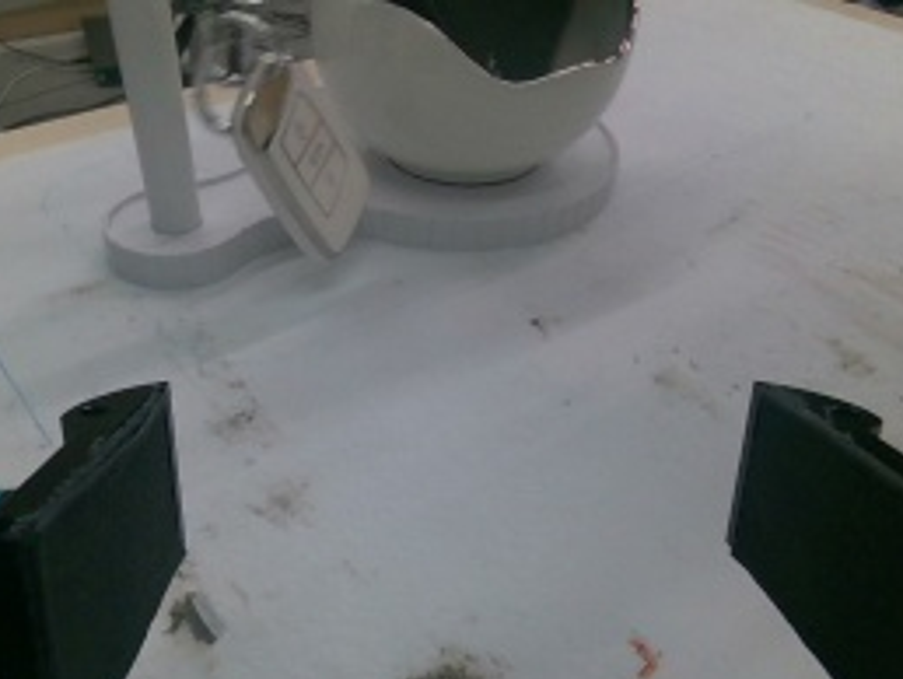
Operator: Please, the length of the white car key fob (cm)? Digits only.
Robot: 6.8
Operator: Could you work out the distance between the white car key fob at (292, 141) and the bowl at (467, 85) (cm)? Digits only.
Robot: 6.7
